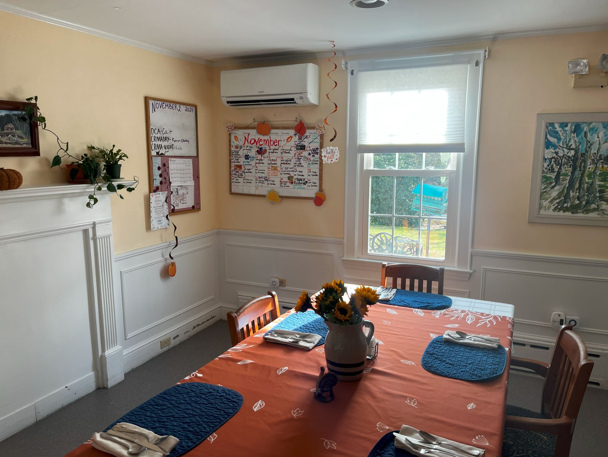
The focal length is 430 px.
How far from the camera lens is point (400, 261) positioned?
140 inches

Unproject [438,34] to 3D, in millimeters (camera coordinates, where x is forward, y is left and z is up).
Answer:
(3016, -936, 1348)

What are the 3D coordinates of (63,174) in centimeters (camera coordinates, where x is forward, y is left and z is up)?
(274, 152, 34)

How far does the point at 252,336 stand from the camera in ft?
6.68

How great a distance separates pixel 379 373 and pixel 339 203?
2.13 metres

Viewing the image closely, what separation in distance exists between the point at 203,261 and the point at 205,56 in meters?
1.80

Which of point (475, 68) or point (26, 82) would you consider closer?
point (26, 82)

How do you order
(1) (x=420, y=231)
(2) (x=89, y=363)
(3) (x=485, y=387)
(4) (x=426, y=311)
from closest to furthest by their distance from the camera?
(3) (x=485, y=387) → (4) (x=426, y=311) → (2) (x=89, y=363) → (1) (x=420, y=231)

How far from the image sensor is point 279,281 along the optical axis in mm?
3990

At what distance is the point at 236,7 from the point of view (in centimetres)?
242

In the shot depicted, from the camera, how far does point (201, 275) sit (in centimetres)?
402

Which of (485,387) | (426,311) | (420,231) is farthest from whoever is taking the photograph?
(420,231)

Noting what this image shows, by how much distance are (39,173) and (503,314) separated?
2.78 metres

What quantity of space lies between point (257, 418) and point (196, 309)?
8.98ft

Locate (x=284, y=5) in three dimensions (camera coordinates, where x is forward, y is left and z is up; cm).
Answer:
(239, 11, 123)

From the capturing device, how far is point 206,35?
9.84ft

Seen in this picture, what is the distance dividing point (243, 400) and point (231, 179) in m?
2.80

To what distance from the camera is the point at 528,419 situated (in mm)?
1491

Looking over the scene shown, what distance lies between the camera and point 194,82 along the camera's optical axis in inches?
149

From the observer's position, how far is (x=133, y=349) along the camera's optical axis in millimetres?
3316

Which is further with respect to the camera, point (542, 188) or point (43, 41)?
point (542, 188)

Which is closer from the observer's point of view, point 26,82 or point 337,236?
point 26,82

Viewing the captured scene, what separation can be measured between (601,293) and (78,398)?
143 inches
